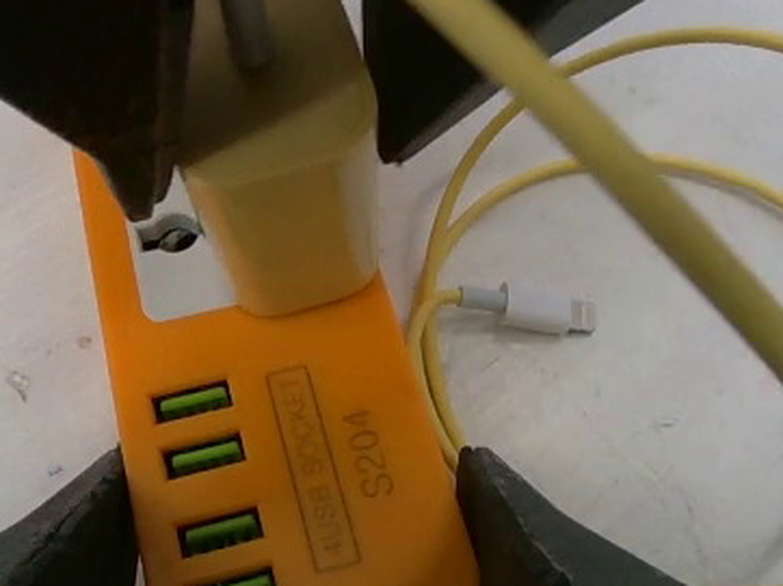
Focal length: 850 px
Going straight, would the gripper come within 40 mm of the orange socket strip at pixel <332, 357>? yes
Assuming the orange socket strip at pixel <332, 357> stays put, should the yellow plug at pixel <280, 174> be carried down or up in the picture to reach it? down
